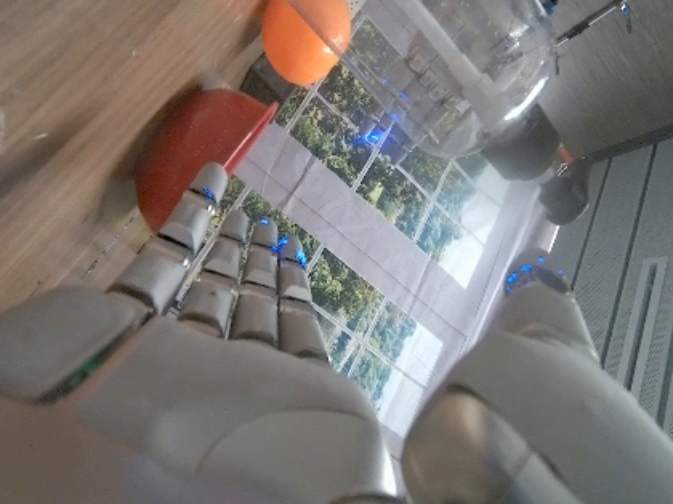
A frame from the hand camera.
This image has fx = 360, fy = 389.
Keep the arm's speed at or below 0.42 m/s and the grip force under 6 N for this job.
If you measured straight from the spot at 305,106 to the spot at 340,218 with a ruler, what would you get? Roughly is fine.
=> Best guess: 26 cm.
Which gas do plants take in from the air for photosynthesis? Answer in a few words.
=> Carbon dioxide
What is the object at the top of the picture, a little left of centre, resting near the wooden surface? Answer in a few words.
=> A round orange object
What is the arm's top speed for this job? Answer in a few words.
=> 0.42 m/s
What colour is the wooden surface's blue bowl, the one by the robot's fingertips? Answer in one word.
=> Red
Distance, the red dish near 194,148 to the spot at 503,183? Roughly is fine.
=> The distance is about 103 cm.
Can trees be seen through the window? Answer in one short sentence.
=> Yes, green trees are visible outside.
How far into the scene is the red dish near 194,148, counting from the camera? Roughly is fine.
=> About 26 cm from the camera.
